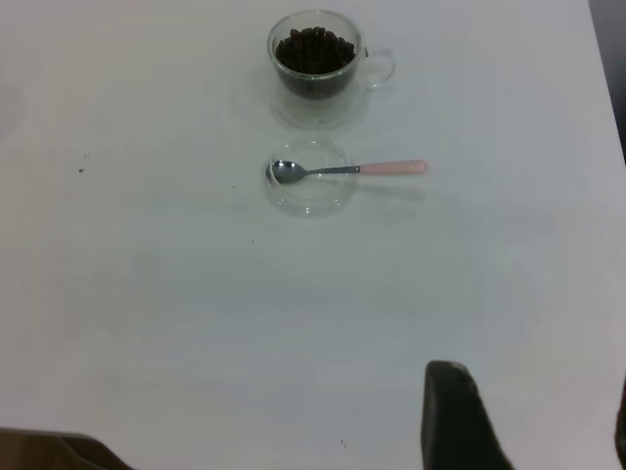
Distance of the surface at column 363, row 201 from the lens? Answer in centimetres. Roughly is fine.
That's 54 cm.
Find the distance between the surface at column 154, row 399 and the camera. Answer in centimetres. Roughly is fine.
I'd estimate 46 cm.
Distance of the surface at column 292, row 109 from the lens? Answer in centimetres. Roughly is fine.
59 cm, roughly.
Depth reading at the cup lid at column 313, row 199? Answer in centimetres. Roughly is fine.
Somewhere near 54 cm.
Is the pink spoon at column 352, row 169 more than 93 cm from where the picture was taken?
No
